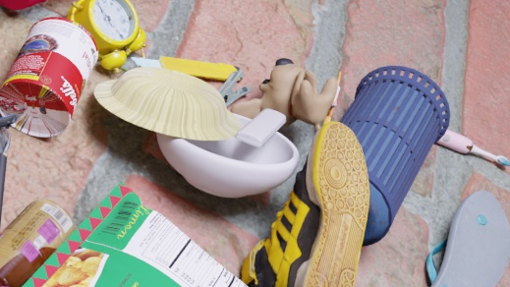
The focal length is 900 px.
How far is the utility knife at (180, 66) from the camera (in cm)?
120.2
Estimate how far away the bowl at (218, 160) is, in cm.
109.3
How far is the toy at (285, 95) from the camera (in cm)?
120.3
